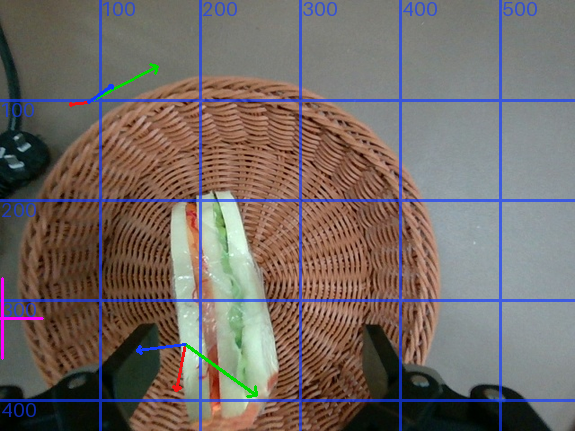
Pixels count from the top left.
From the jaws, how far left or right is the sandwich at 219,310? Approximately 1.1 inches to the left.
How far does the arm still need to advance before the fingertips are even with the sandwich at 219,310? I'd say 1.3 inches.
